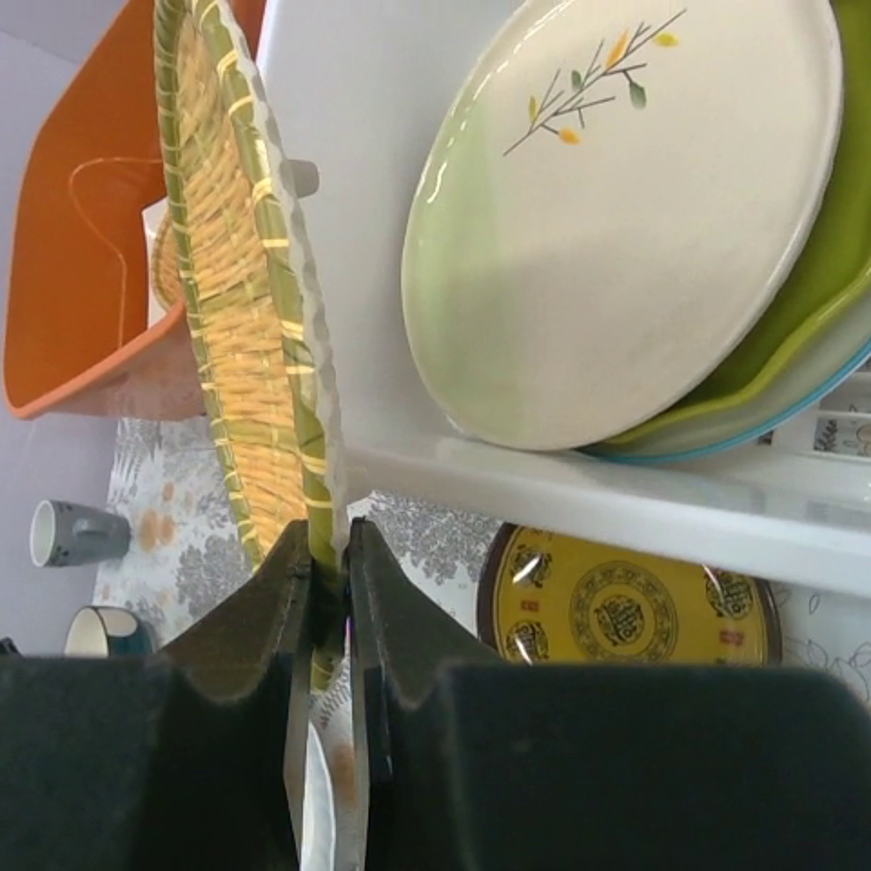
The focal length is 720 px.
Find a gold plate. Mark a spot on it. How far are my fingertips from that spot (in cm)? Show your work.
Where the fingertips would meet: pixel (333, 535), depth ≈ 14.9 cm
Gold plate: pixel (559, 599), depth ≈ 36.8 cm
Forward = object depth - fingertip depth = 36.8 - 14.9 = 21.9 cm
Right of the fingertips ≈ 11.5 cm
Down from the fingertips ≈ 6.2 cm
Straight-line distance = √(forward² + right² + down²) = √(21.9² + 11.5² + 6.2²) = 25.5 cm
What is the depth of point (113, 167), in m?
0.677
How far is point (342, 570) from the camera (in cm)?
12.2
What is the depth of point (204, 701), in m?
0.041
